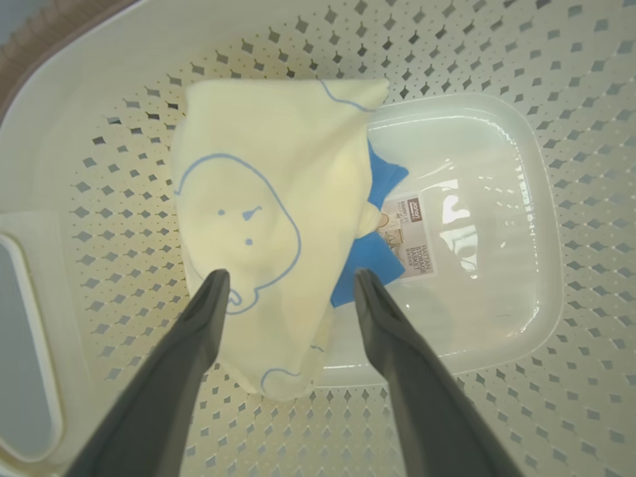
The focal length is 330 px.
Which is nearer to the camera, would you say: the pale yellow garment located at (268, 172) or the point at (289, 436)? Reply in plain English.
Pretty sure it's the pale yellow garment located at (268, 172).
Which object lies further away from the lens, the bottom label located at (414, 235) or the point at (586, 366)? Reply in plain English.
Farther: the bottom label located at (414, 235)
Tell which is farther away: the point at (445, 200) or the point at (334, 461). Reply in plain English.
The point at (445, 200), by depth.
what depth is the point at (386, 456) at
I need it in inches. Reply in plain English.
Close to 6.9 inches.
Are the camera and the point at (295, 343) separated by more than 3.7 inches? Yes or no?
yes
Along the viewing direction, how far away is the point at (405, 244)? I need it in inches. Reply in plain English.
Somewhere near 9.1 inches.
